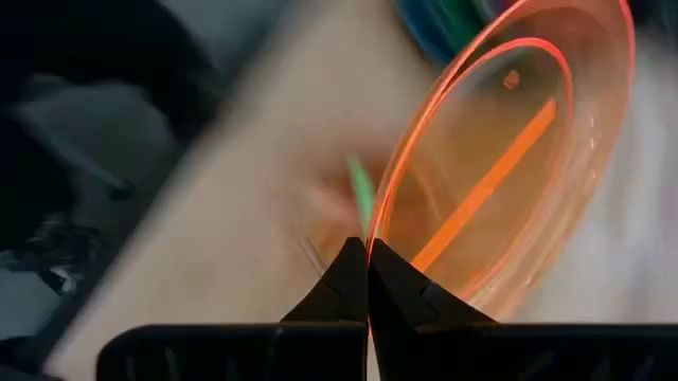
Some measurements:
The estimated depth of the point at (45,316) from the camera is 23.2 cm.
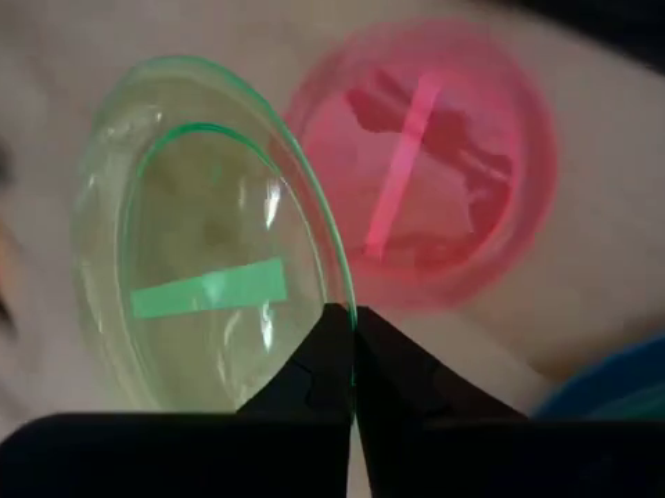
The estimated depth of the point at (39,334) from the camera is 36.3 cm.
